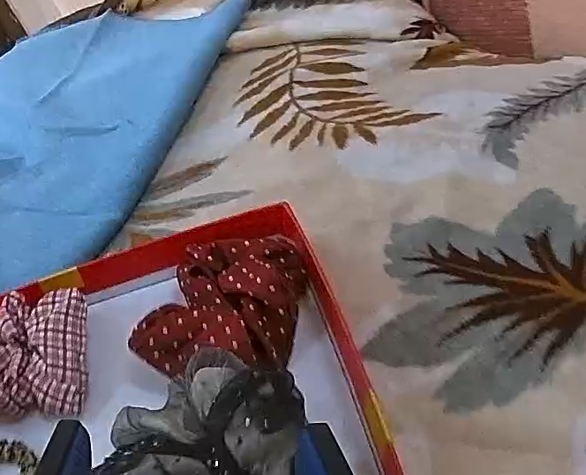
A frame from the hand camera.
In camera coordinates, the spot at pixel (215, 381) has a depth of 20.4 centimeters.
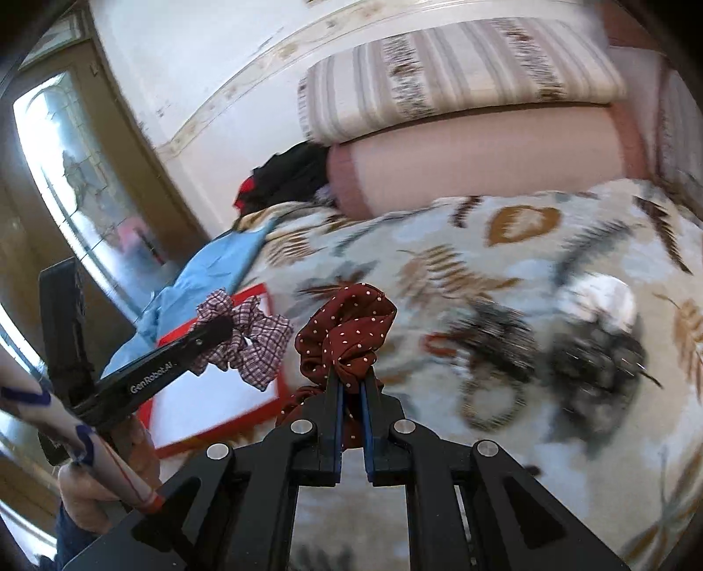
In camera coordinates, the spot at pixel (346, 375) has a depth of 10.4 centimeters.
